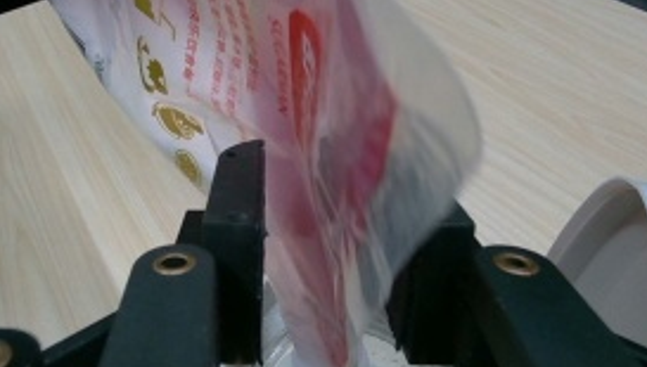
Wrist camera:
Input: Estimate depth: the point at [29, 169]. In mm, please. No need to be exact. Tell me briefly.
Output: About 352 millimeters.
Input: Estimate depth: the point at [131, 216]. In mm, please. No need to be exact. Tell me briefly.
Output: About 324 millimeters.
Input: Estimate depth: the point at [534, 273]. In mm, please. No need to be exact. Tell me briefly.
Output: About 74 millimeters.
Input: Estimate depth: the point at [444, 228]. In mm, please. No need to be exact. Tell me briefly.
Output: About 81 millimeters.
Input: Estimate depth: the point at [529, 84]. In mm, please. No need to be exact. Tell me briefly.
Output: About 407 millimeters.
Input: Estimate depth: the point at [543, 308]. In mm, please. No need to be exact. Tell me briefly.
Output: About 67 millimeters.
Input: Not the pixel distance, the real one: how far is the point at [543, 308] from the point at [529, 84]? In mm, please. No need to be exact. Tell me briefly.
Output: Roughly 376 millimeters.
